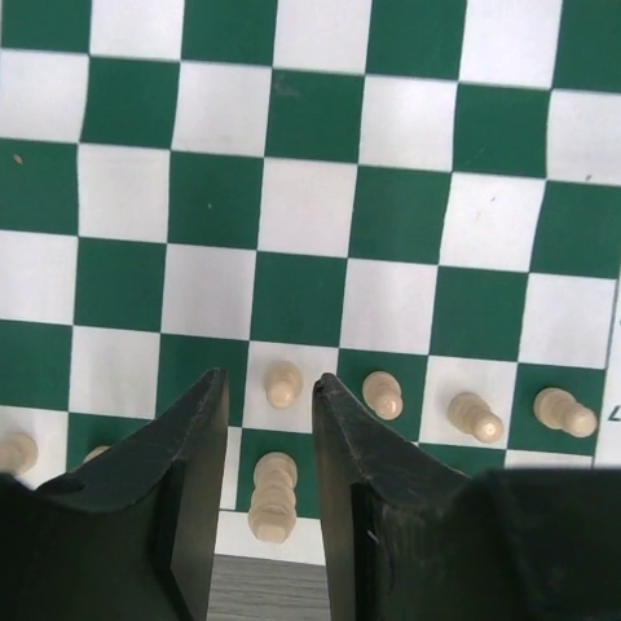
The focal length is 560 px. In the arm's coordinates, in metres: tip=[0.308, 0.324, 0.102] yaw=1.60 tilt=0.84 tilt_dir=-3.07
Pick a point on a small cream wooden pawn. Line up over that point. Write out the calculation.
Small cream wooden pawn: pixel (564, 414)
Spot straight below the gripper: (278, 355)
Offset right in the image ≈ 0.108 m
Offset up in the image ≈ -0.021 m
Image right, in the arm's axes = (cos(yaw), sin(yaw)) = (cos(1.60), sin(1.60)) = (-0.029, 1.000)
Image up, in the arm's axes = (-sin(yaw), cos(yaw)) = (-1.000, -0.029)
Move = offset right × image right + offset up × image up = 0.108 × (-0.029, 1.000) + (-0.021) × (-1.000, -0.029) = (0.018, 0.109) m
Target = tip + move = (0.308, 0.324) + (0.018, 0.109) = (0.326, 0.433) m
Length of the move = √(0.018² + 0.109²) = 0.110 m
Lined up to begin with (within 0.02 m)? 0.110 ≥ 0.02, so no
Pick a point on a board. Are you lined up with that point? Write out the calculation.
Board: pixel (355, 188)
Spot straight below the gripper: (278, 355)
Offset right in the image ≈ 0.031 m
Offset up in the image ≈ 0.067 m
Image right, in the arm's axes = (cos(yaw), sin(yaw)) = (cos(1.60), sin(1.60)) = (-0.029, 1.000)
Image up, in the arm's axes = (-sin(yaw), cos(yaw)) = (-1.000, -0.029)
Move = offset right × image right + offset up × image up = 0.031 × (-0.029, 1.000) + 0.067 × (-1.000, -0.029) = (-0.068, 0.029) m
Target = tip + move = (0.308, 0.324) + (-0.068, 0.029) = (0.240, 0.353) m
Length of the move = √((-0.068)² + 0.029²) = 0.074 m
Lined up (within 0.02 m)? 0.074 ≥ 0.02, so no
